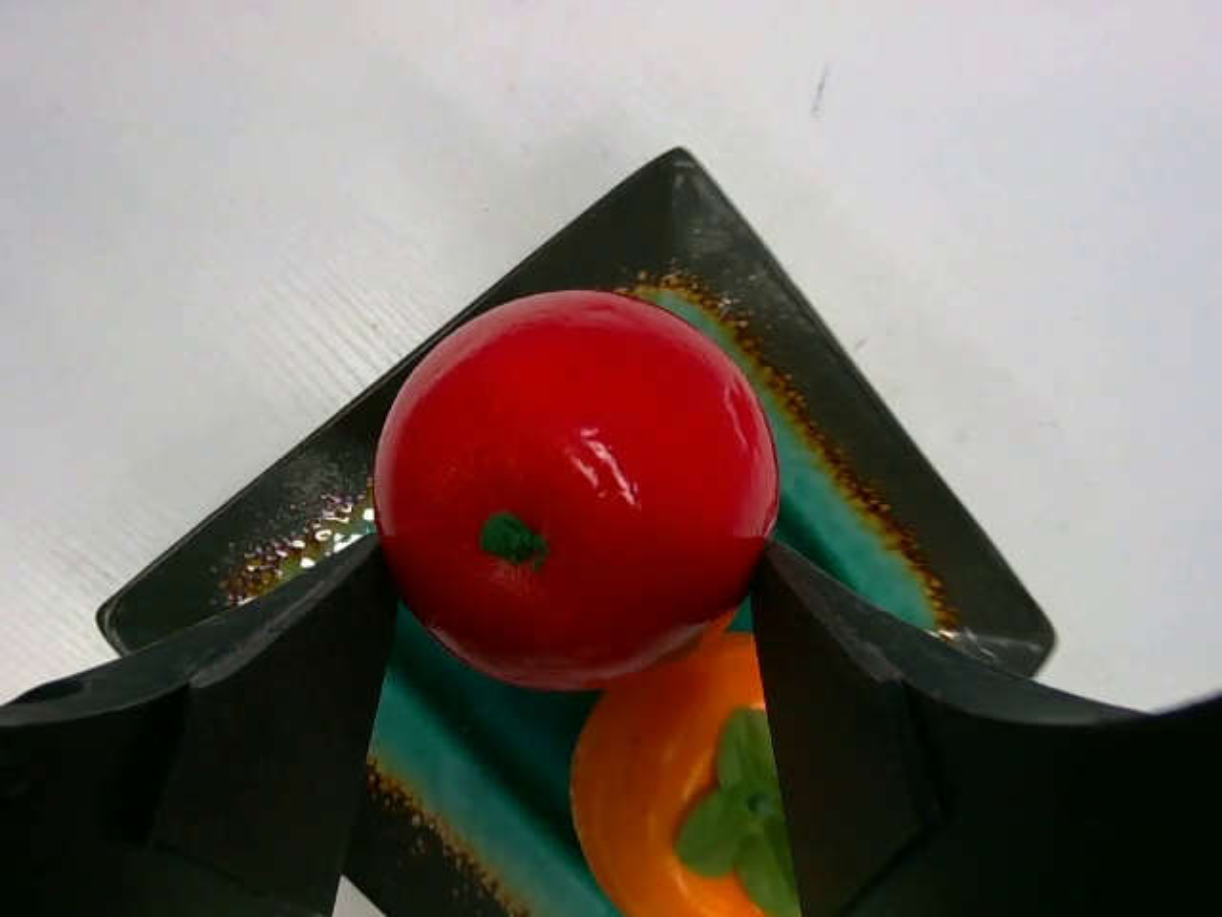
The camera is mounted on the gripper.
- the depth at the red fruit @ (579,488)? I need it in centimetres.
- 11.6 centimetres
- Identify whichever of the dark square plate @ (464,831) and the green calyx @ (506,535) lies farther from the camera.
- the dark square plate
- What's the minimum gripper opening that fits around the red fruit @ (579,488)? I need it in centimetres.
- 7.2 centimetres
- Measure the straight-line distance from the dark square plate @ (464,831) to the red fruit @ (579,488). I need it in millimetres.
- 143 millimetres
